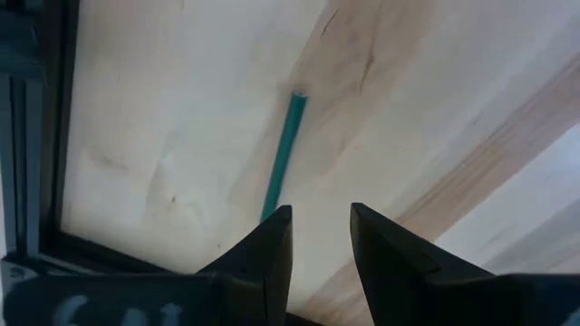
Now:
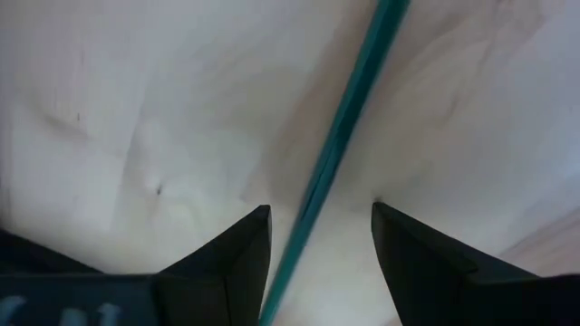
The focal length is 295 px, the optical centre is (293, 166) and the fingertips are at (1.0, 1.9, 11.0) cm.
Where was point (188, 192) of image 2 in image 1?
[193, 198]
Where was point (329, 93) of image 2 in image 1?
[271, 142]
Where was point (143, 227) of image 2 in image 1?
[162, 223]
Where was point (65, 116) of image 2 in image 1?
[114, 157]
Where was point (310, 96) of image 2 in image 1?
[261, 144]
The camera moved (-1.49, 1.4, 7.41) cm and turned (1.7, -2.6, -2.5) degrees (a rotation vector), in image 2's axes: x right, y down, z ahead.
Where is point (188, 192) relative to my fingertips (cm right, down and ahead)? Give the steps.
Match in image 1: (193, 198)
Lens distortion: small
With the camera's turn undone = (193, 198) rotated by (-1.7, 2.6, 2.5) degrees = (206, 202)
Disparity in x = 206 - 188 = 18 px
Pixels from centre = 206 - 293 = -87 px
Depth = (focal length · move right - pixels from centre · move ahead) / disparity = (295 · (-1.49) - (-87) · 7.41) / 18 = (-439.55 - (-644.67)) / 18 = 205.12 / 18 = 11.4 cm
Right of the camera = (x - centre x) · depth / focal length = (188 - 293) · 11.4 / 295 = -4.1 cm
Down from the camera = (y - centre y) · depth / focal length = (192 - 166) · 11.4 / 295 = 1.0 cm
Offset = (right, down, depth) - fingertips = (-4.1, 1.0, 11.4) - (1.0, 1.9, 11.0) = (-5.1, -0.9, 0.4) cm
Is that point where the fingertips would close? no
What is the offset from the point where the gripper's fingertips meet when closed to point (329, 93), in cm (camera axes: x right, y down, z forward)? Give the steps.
Match in image 1: (271, 142)
Lens distortion: small
With the camera's turn undone = (271, 142) rotated by (-1.7, 2.6, 2.5) degrees = (285, 150)
Disparity in y = 150 - 93 = 57 px
Pixels from centre = 150 - 166 = -16 px
Depth = (focal length · move down - pixels from centre · move ahead) / disparity = (295 · 1.4 - (-16) · 7.41) / 57 = (413 - (-118.56)) / 57 = 531.56 / 57 = 9.3 cm
Right of the camera = (x - centre x) · depth / focal length = (329 - 293) · 9.3 / 295 = 1.1 cm
Down from the camera = (y - centre y) · depth / focal length = (93 - 166) · 9.3 / 295 = -2.3 cm
Offset = (right, down, depth) - fingertips = (1.1, -2.3, 9.3) - (1.0, 1.9, 11.0) = (0.1, -4.2, -1.7) cm
Is that point where the fingertips would close? no
